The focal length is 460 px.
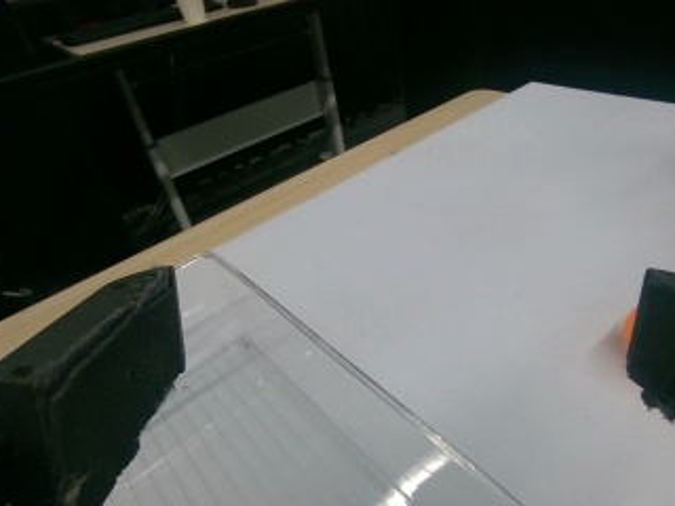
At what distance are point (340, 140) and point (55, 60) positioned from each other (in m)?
1.100

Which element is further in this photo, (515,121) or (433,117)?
(433,117)

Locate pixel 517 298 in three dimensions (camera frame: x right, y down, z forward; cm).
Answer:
(13.0, 3.3, 32.3)

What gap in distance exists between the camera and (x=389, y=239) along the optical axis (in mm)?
410

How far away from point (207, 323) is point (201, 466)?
0.123 meters

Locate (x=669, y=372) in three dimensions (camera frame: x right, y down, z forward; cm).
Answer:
(5.2, 1.9, 6.8)

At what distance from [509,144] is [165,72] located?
1.505m

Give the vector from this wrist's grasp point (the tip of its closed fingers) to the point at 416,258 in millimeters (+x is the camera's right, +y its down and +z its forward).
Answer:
(50, -3, 268)

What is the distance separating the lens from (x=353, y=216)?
452 millimetres

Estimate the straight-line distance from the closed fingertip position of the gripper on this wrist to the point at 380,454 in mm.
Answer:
172

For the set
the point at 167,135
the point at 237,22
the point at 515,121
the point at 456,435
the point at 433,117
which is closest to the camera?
the point at 456,435

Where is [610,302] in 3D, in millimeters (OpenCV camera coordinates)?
(189, 34, 304)

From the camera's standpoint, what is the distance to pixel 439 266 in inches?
14.46

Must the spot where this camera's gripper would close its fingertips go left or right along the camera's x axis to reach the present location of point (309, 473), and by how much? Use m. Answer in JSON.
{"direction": "left", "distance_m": 0.032}

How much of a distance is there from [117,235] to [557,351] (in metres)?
1.366

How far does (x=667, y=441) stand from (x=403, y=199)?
0.298 metres

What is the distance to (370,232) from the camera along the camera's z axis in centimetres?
42.3

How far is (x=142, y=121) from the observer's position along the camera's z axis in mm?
1546

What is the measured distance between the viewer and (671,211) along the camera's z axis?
1.209 feet

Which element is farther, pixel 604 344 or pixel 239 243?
pixel 239 243

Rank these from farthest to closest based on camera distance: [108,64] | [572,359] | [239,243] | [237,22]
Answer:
1. [237,22]
2. [108,64]
3. [239,243]
4. [572,359]

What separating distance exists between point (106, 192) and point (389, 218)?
1130mm

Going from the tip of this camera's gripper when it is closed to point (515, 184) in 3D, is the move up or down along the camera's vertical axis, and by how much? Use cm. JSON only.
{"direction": "up", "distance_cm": 7.6}

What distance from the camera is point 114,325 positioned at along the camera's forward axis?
0.070 m

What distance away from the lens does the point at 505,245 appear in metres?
0.373

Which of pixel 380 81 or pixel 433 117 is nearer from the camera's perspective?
pixel 433 117

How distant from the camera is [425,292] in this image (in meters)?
0.347
